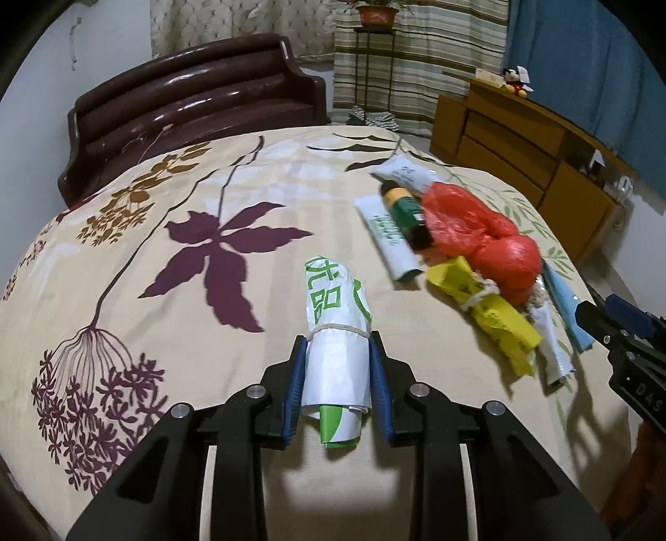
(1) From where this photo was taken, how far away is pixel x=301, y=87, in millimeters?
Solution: 1452 mm
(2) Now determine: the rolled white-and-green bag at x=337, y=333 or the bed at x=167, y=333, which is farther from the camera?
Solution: the bed
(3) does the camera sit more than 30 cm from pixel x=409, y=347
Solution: no
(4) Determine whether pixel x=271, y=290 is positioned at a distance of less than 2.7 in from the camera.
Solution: no
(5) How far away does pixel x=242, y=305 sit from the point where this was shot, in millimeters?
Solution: 143 mm
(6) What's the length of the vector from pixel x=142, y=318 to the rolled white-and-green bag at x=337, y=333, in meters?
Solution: 0.132 m
